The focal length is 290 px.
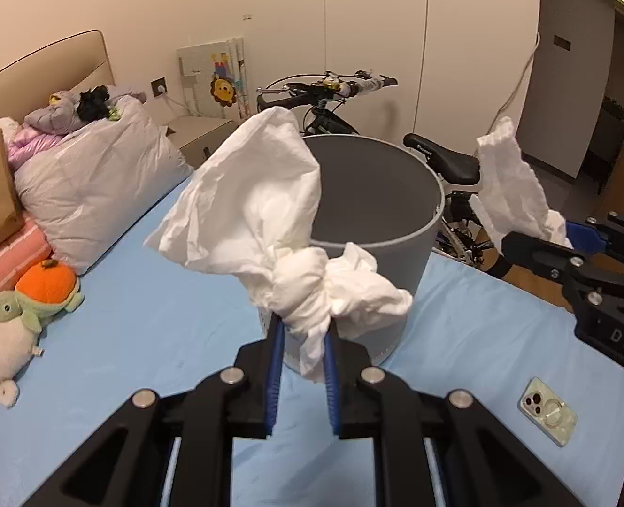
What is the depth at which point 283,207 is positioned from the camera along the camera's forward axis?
11.0 centimetres

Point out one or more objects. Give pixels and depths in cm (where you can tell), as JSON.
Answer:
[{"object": "plush turtle", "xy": [38, 296]}, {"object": "crumpled white tissue wad", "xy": [264, 217], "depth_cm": 11.0}, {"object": "blue bed sheet", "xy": [151, 320], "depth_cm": 48.6}, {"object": "phone", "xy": [548, 411]}]

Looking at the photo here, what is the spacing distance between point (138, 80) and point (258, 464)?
1.544 m

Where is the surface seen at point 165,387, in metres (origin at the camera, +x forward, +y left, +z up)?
(0.395, 0.240, -0.223)

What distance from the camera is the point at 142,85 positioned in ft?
3.483

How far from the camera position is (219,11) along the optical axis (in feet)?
3.168

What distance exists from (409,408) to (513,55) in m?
1.080

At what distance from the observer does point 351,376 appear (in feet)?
0.258

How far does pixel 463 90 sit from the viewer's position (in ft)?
2.594

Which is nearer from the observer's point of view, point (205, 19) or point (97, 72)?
point (97, 72)

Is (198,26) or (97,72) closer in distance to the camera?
(97,72)

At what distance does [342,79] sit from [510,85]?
594 mm

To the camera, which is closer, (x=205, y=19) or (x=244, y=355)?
(x=244, y=355)

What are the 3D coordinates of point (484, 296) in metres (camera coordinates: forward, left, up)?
(0.518, -0.359, -0.090)

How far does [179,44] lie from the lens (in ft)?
3.621

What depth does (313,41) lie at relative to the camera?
0.933 m

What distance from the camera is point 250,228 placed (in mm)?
109

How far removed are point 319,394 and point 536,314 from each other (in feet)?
1.599
